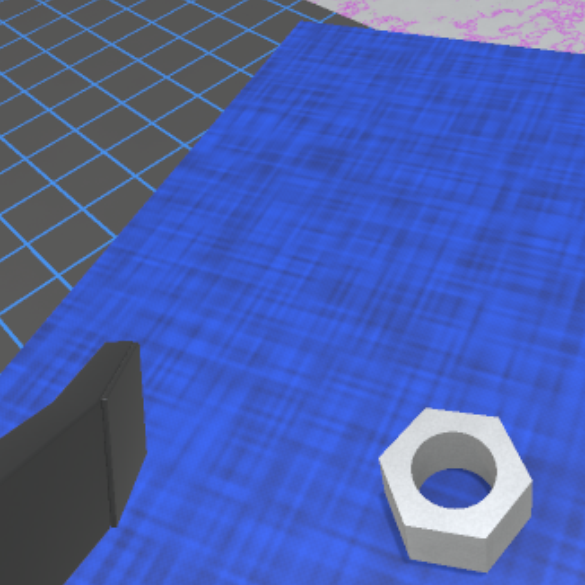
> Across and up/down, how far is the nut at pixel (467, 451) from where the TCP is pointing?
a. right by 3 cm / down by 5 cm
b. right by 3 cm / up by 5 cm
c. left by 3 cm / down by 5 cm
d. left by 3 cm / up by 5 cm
a
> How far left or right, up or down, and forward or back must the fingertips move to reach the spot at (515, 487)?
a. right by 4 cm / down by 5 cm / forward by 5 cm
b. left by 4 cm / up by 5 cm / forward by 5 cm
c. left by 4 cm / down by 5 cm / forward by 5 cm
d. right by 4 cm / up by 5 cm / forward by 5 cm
a
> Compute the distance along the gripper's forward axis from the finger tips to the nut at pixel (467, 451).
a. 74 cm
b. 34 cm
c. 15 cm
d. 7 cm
d
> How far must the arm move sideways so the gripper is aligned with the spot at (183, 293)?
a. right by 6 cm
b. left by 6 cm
b
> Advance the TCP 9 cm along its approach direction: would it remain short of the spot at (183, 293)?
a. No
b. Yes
b
